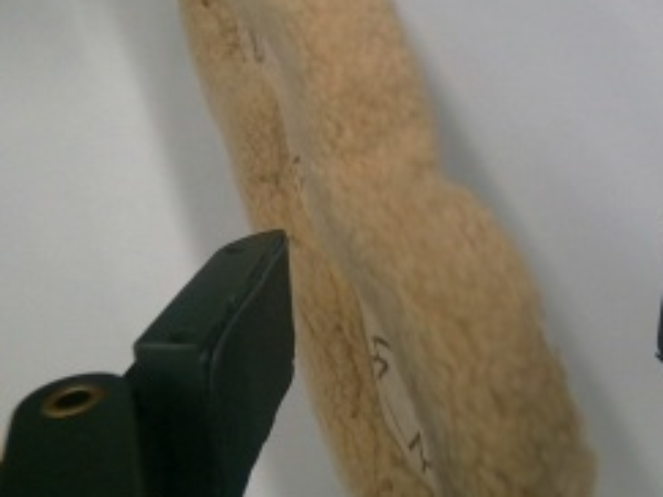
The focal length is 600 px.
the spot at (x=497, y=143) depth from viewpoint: 10.7 in
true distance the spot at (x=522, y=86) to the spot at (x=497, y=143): 1.4 in
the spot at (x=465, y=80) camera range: 11.2 in
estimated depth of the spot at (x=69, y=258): 10.7 in
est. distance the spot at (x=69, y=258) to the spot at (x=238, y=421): 8.6 in
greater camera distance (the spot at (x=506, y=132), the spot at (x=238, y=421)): the spot at (x=506, y=132)
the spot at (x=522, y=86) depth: 11.1 in
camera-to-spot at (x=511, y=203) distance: 10.3 in
